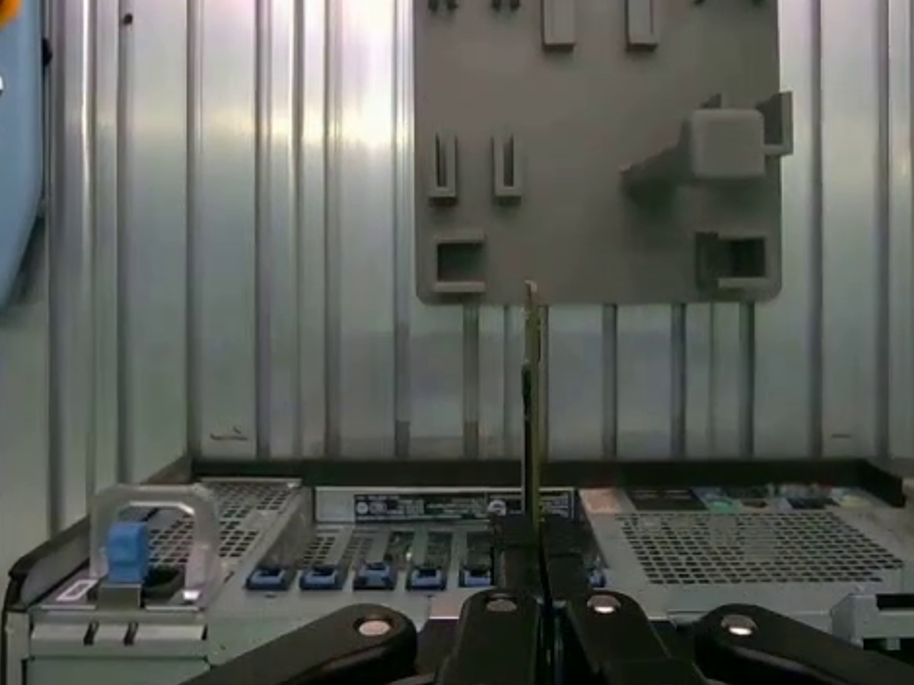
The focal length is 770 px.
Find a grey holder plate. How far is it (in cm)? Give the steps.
Location: (603, 117)
Edge pixels: (415, 109), (790, 109)
Size in pixels = 790 - 415 = 375 px
Physical size ~ 20.2 cm
Distance = focal length * physical size / size in pixels = 770 * 20.2 / 375 = 41.5 cm
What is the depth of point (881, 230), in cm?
44.5
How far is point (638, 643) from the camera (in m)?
0.101
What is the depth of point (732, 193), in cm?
43.6
